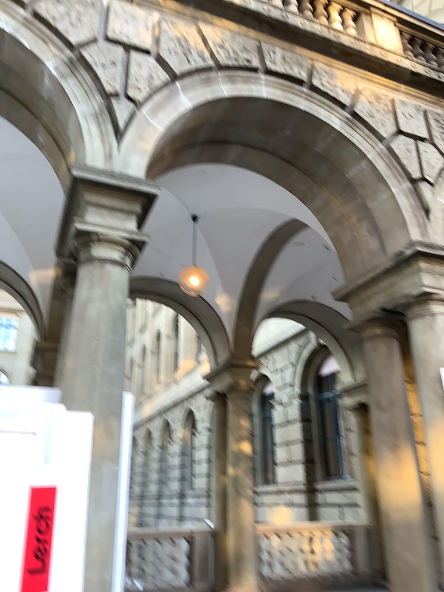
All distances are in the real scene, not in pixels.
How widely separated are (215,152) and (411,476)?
353 centimetres

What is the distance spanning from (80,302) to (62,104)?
1677 mm

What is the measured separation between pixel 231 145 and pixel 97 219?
1.95 meters

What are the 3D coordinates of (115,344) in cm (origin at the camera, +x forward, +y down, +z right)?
(318, 35, -68)

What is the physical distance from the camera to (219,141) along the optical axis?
15.6 feet

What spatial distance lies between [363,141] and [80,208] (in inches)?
113

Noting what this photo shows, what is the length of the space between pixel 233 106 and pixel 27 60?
1.77 metres

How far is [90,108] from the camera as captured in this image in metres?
3.77

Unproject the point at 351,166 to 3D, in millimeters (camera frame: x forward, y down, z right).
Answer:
(4867, -1218, 1289)

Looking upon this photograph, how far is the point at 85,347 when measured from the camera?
126 inches

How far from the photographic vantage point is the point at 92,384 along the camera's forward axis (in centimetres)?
311

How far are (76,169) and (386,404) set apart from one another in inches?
137

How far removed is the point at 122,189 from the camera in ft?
11.4

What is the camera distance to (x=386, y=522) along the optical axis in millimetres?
4438

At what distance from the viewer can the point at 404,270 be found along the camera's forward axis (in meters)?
4.65

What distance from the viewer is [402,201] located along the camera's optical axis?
4766 mm

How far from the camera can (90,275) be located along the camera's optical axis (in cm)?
331

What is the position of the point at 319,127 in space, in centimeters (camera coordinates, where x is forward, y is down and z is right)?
(478, -158, 95)
